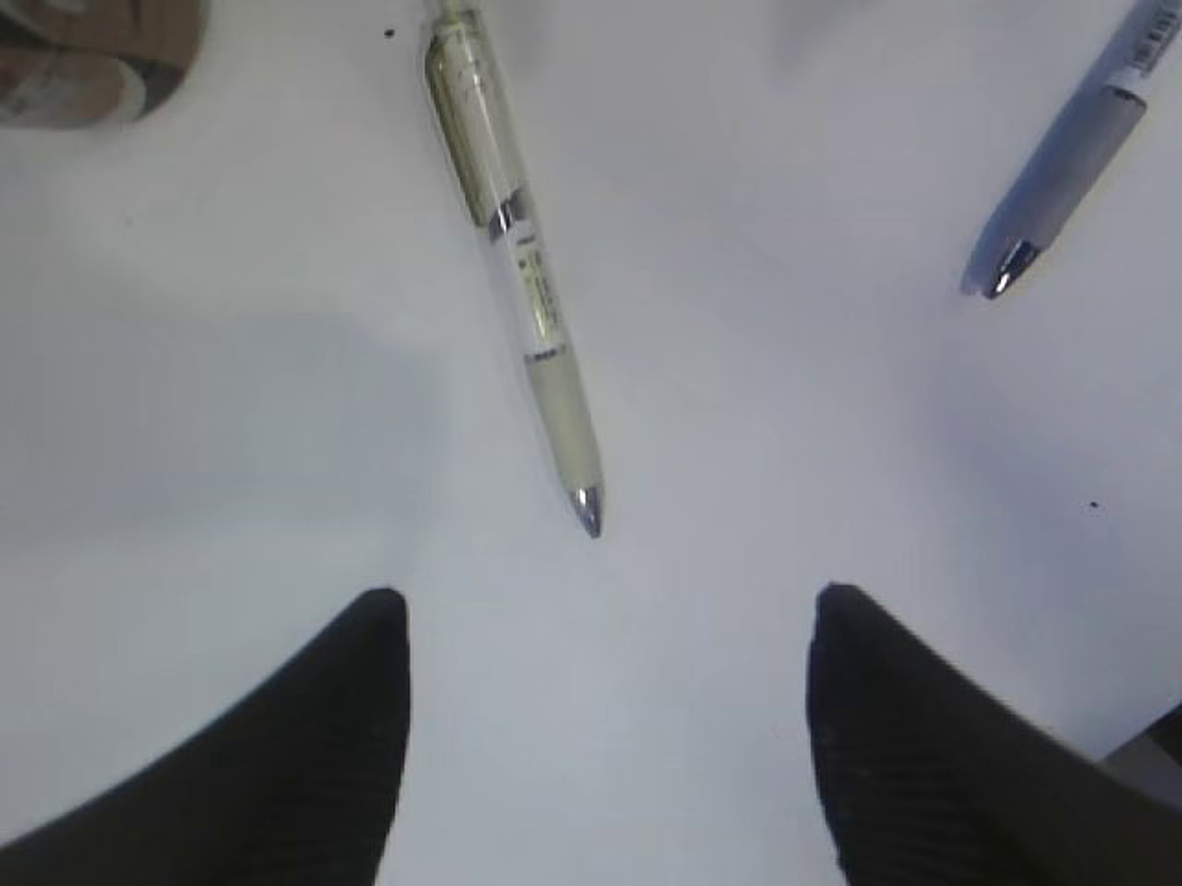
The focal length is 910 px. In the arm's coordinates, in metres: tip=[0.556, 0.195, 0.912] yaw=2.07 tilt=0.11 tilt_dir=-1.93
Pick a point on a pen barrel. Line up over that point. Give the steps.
Pen barrel: at (1097, 130)
Where the gripper would land: (639, 394)
Gap right in the picture ≈ 0.108 m
Gap up in the picture ≈ 0.069 m
Picture right, in the arm's axes = (cos(yaw), sin(yaw)) = (cos(2.07), sin(2.07)) = (-0.479, 0.878)
Picture up, in the arm's axes = (-sin(yaw), cos(yaw)) = (-0.878, -0.479)
Move = gap right × picture right + gap up × picture up = 0.108 × (-0.479, 0.878) + 0.069 × (-0.878, -0.479) = (-0.112, 0.062) m
Goal = tip + move = (0.556, 0.195) + (-0.112, 0.062) = (0.444, 0.257) m
Distance to move = √((-0.112)² + 0.062²) = 0.128 m
Lined up before moving (within 0.02 m)? 0.128 ≥ 0.02, so no
